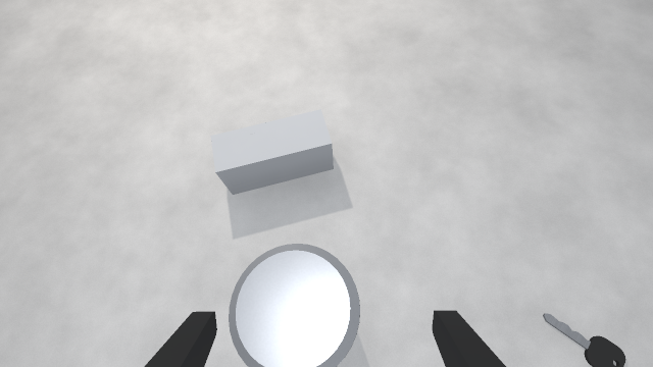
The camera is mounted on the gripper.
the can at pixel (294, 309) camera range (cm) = 12.7
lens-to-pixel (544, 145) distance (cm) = 30.5
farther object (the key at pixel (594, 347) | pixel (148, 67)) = pixel (148, 67)
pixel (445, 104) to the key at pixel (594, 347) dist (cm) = 23.0
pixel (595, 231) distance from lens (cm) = 26.8
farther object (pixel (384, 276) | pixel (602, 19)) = pixel (602, 19)
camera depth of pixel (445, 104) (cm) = 33.1
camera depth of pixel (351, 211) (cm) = 28.6
